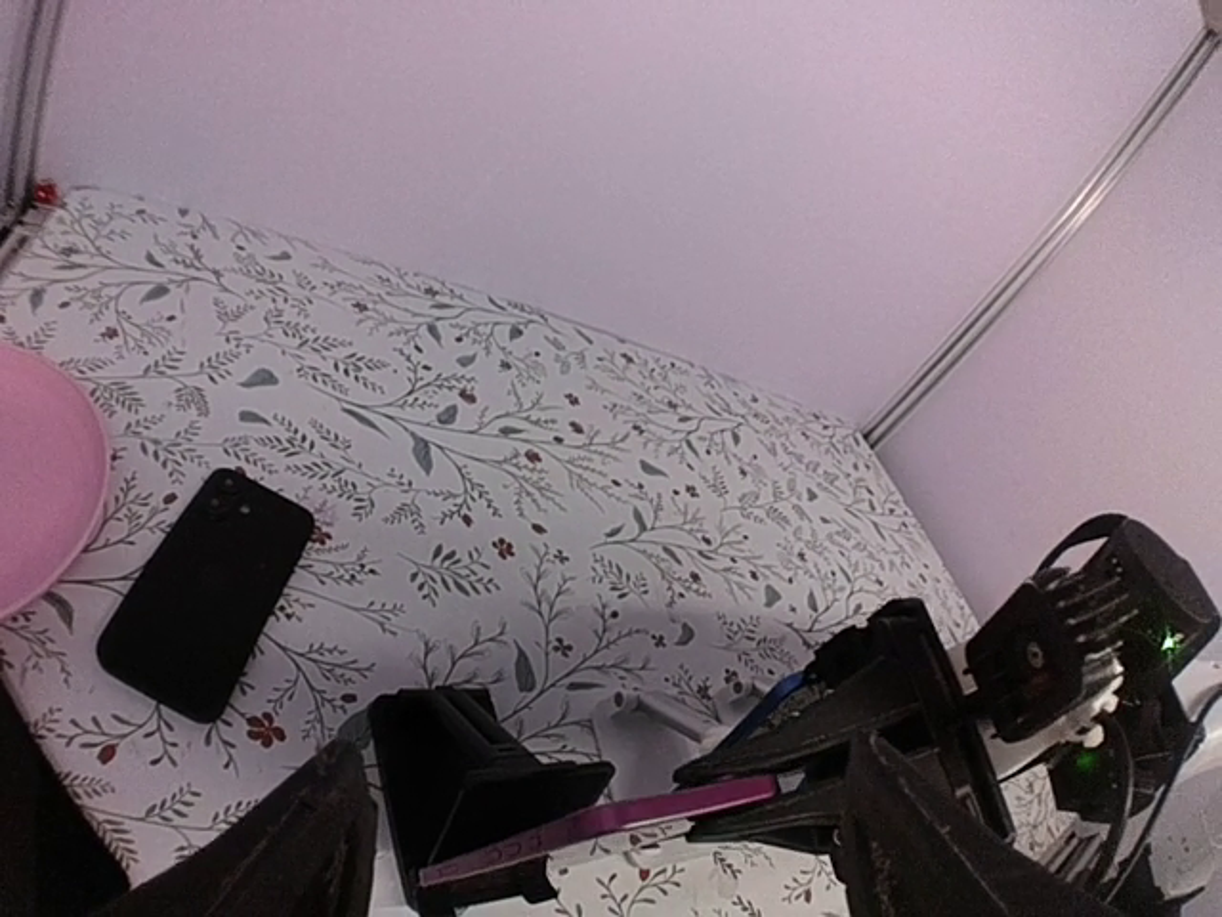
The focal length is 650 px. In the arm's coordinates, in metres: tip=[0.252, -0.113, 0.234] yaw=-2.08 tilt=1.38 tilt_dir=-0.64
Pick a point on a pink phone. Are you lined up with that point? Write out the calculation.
Pink phone: pixel (608, 822)
Spot straight below the gripper: (324, 915)
Offset right in the picture ≈ 0.030 m
Offset up in the picture ≈ 0.011 m
Picture right, in the arm's axes = (cos(yaw), sin(yaw)) = (cos(-2.08), sin(-2.08)) = (-0.487, -0.873)
Picture up, in the arm's axes = (-sin(yaw), cos(yaw)) = (0.873, -0.487)
Move = offset right · picture right + offset up · picture up = 0.030 · (-0.487, -0.873) + 0.011 · (0.873, -0.487) = (-0.005, -0.032) m
New position = tip + move = (0.252, -0.113) + (-0.005, -0.032) = (0.247, -0.145) m
Length of the move = √((-0.005)² + (-0.032)²) = 0.032 m
Lined up (within 0.02 m)? 0.032 ≥ 0.02, so no
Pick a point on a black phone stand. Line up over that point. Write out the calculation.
Black phone stand: pixel (464, 788)
Spot straight below the gripper: (324, 915)
Offset right in the picture ≈ 0.025 m
Offset up in the picture ≈ 0.046 m
Picture right, in the arm's axes = (cos(yaw), sin(yaw)) = (cos(-2.08), sin(-2.08)) = (-0.487, -0.873)
Picture up, in the arm's axes = (-sin(yaw), cos(yaw)) = (0.873, -0.487)
Move = offset right · picture right + offset up · picture up = 0.025 · (-0.487, -0.873) + 0.046 · (0.873, -0.487) = (0.028, -0.044) m
New position = tip + move = (0.252, -0.113) + (0.028, -0.044) = (0.280, -0.157) m
Length of the move = √(0.028² + (-0.044)²) = 0.052 m
Lined up before the move (within 0.02 m)? 0.052 ≥ 0.02, so no
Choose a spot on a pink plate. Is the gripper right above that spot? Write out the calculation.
Pink plate: pixel (52, 438)
Spot straight below the gripper: (324, 915)
Offset right in the picture ≈ -0.224 m
Offset up in the picture ≈ 0.175 m
Picture right, in the arm's axes = (cos(yaw), sin(yaw)) = (cos(-2.08), sin(-2.08)) = (-0.487, -0.873)
Picture up, in the arm's axes = (-sin(yaw), cos(yaw)) = (0.873, -0.487)
Move = offset right · picture right + offset up · picture up = -0.224 · (-0.487, -0.873) + 0.175 · (0.873, -0.487) = (0.262, 0.110) m
New position = tip + move = (0.252, -0.113) + (0.262, 0.110) = (0.514, -0.003) m
Length of the move = √(0.262² + 0.110²) = 0.284 m
Lined up (within 0.02 m)? 0.284 ≥ 0.02, so no
